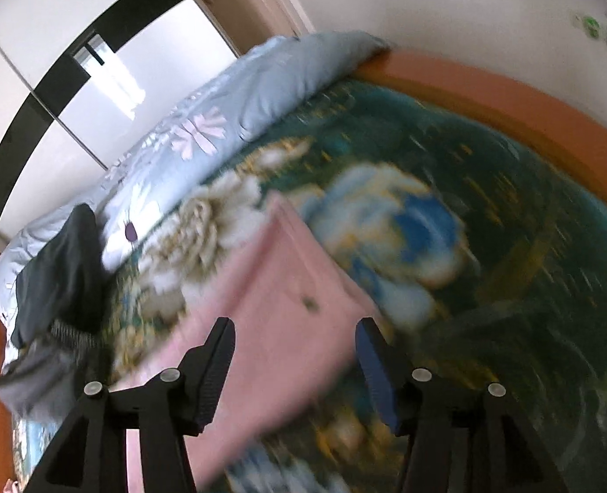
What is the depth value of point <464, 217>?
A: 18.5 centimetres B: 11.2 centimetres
A: 18.5 centimetres

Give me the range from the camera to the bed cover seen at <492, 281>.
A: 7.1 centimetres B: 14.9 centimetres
B: 14.9 centimetres

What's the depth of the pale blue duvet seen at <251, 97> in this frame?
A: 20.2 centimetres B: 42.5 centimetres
B: 42.5 centimetres

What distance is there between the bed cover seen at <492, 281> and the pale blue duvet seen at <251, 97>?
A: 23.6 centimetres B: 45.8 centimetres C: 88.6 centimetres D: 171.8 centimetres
B: 45.8 centimetres

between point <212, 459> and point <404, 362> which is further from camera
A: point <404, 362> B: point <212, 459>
B: point <212, 459>

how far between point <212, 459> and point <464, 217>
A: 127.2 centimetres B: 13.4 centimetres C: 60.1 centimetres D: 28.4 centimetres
D: 28.4 centimetres

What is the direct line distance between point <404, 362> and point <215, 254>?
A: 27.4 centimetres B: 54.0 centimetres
A: 27.4 centimetres

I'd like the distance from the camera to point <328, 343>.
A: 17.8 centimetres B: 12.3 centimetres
A: 17.8 centimetres

